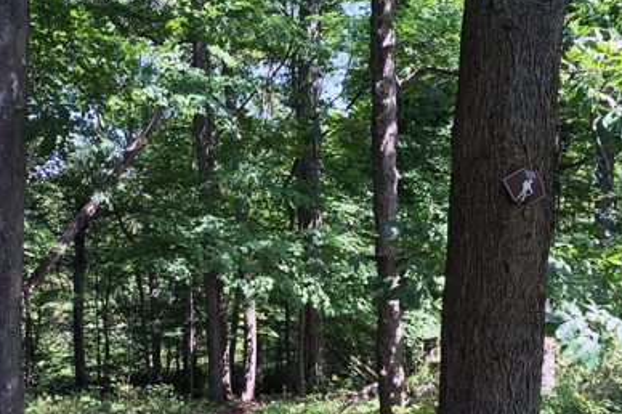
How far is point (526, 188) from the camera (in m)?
2.67
